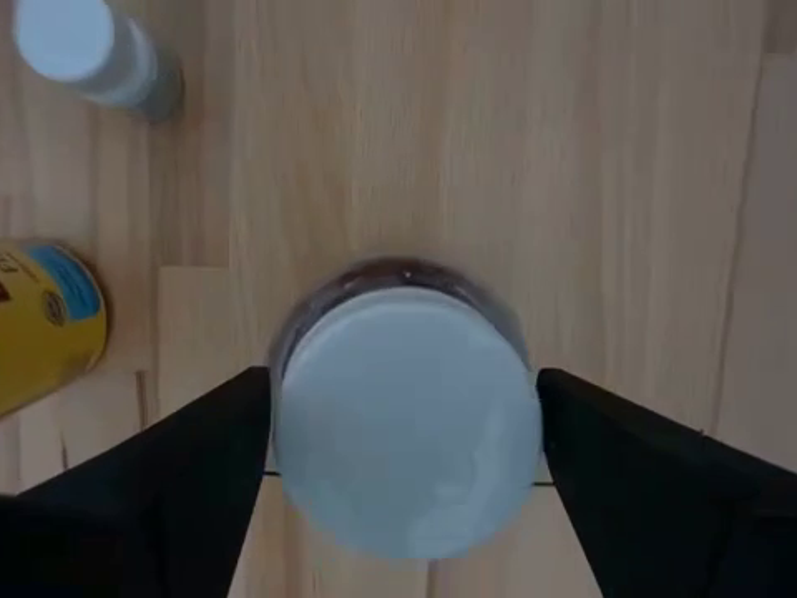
Is the small white bottle near x=97, y=49 left or right of the robot hand?
Left
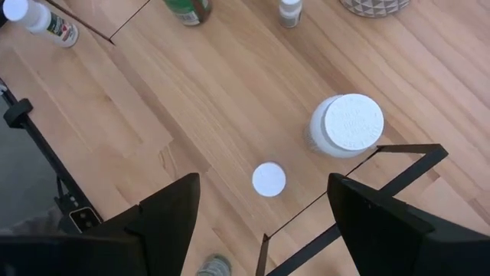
Is the large white bottle near x=346, y=125 left or right of the robot hand?
Right
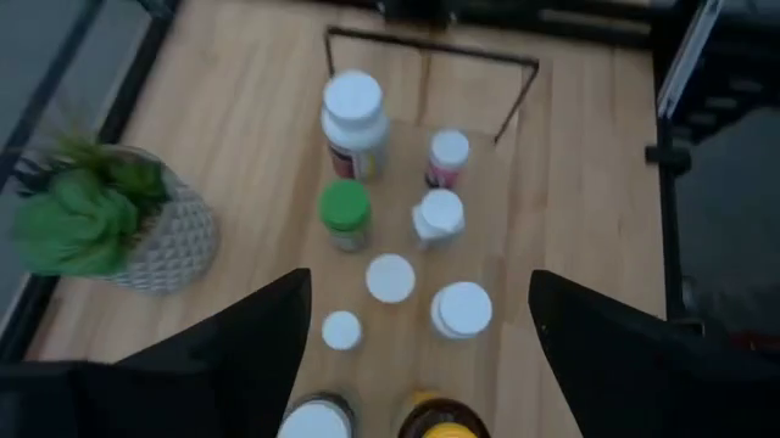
Is the potted green plant near x=105, y=219 left or right of the robot hand?
Left
